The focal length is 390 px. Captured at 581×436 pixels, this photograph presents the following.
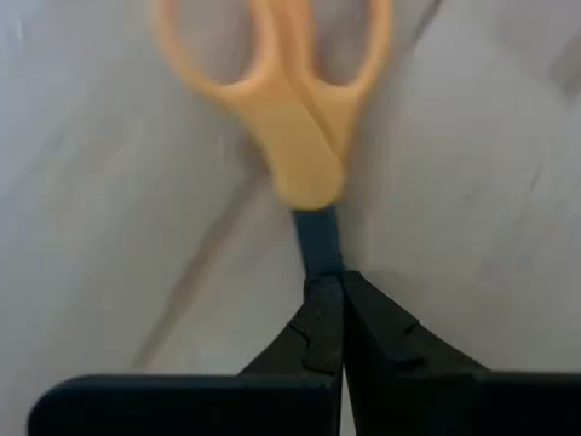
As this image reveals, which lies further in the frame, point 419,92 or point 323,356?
point 419,92

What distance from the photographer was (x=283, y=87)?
8.7 cm

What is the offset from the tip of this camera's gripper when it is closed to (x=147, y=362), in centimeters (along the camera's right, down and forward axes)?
(-5.3, 2.0, 0.0)

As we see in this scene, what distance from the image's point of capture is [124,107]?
0.097 m

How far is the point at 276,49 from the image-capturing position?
0.283ft

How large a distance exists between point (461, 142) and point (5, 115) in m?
0.113

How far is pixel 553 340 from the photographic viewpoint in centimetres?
10.1

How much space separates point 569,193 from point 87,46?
0.123m

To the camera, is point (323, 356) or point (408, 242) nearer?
point (323, 356)

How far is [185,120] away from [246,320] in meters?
0.054

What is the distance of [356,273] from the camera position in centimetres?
10.1

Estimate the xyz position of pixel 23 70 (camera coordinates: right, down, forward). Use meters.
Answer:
(-0.065, -0.036, 0.096)

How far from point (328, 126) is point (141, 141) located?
0.153ft

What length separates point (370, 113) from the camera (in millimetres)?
94

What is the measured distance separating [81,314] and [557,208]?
5.02 inches

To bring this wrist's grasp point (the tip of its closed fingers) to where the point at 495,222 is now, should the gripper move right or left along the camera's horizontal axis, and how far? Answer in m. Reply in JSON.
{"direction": "right", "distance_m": 0.038}

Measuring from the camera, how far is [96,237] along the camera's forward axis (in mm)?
104

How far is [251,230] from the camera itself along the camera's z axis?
10.1cm

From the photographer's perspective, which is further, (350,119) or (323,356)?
(350,119)

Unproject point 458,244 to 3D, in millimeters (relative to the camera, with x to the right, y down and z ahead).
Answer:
(43, 7, 98)

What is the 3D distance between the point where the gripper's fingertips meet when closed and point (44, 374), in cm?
8.7

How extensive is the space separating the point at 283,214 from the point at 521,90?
0.064 metres

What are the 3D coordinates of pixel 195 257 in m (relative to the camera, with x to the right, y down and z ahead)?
(-0.025, 0.010, 0.103)

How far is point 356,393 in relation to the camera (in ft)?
0.271

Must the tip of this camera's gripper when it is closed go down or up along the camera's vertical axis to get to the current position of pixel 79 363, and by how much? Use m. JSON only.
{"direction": "down", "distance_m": 0.021}
